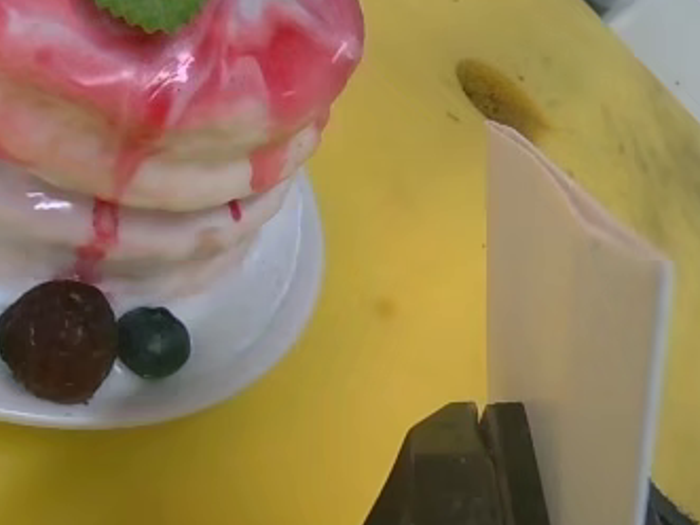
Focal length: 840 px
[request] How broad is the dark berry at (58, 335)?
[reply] 17 millimetres
